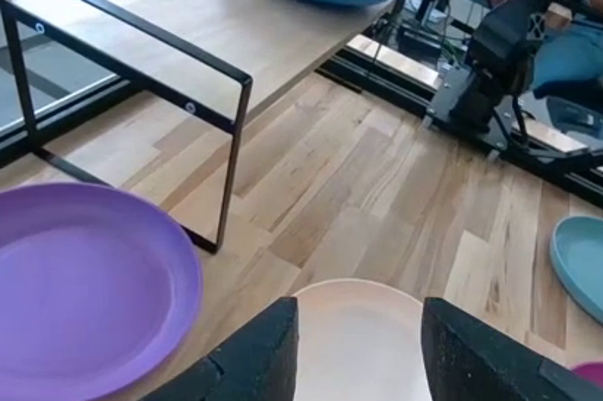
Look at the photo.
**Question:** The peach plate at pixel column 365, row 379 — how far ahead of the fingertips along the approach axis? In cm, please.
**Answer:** 22.3

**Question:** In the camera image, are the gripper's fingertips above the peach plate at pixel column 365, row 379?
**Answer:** yes

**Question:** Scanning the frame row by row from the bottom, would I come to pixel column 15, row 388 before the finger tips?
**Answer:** yes

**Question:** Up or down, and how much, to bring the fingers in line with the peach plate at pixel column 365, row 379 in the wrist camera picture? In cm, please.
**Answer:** down 18.3

